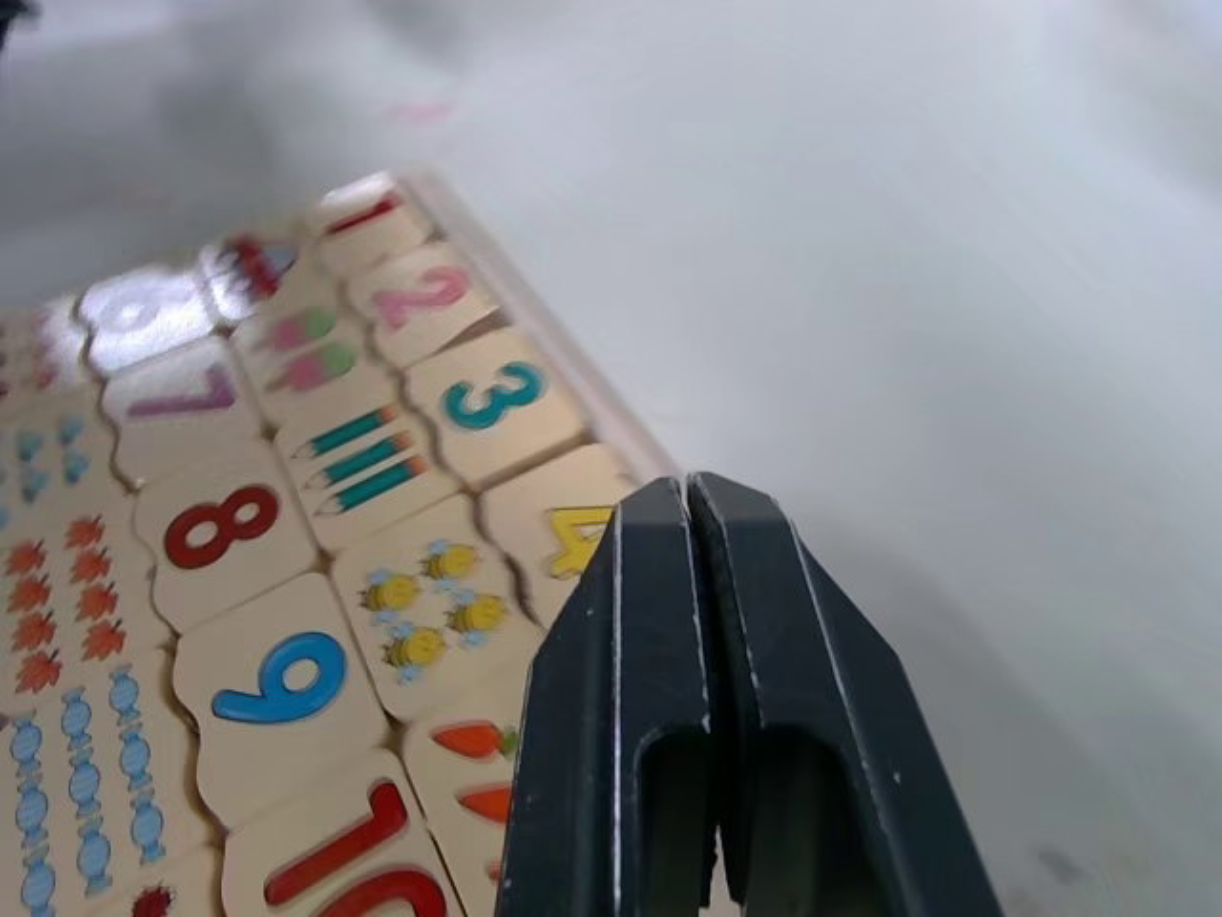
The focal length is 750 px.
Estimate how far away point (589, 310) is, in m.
0.17
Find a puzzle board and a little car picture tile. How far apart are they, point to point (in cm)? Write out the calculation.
Puzzle board: pixel (316, 469), depth ≈ 14.4 cm
Little car picture tile: pixel (426, 587), depth ≈ 12.8 cm
Offset in the image plane ≈ 3.3 cm
Depth offset = 14.4 - 12.8 = 1.6 cm
Distance = sqrt(offset in the image plane^2 + depth offset^2) = sqrt(3.3^2 + 1.6^2) = 3.7 cm
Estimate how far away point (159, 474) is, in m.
0.15
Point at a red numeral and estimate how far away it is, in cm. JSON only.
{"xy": [188, 554], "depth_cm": 13.4}
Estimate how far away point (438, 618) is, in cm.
12.5
